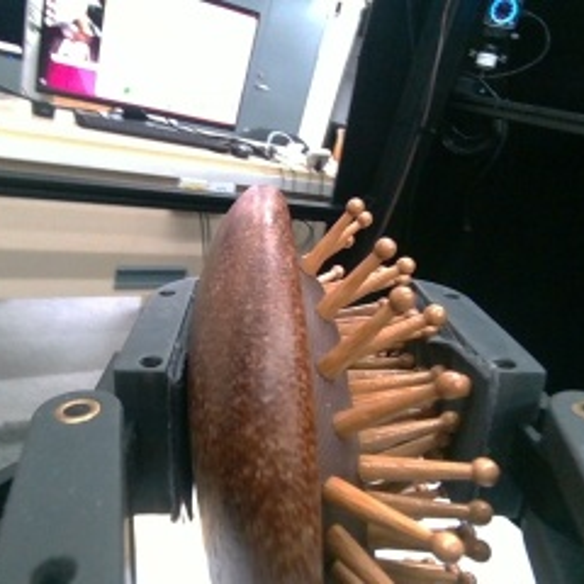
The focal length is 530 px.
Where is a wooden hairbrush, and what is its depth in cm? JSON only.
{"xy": [273, 410], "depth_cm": 6.8}
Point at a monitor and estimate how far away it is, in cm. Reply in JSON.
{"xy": [149, 54], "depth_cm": 149.4}
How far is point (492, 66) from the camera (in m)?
1.22
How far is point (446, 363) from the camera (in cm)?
9.0
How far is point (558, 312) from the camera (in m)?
1.17
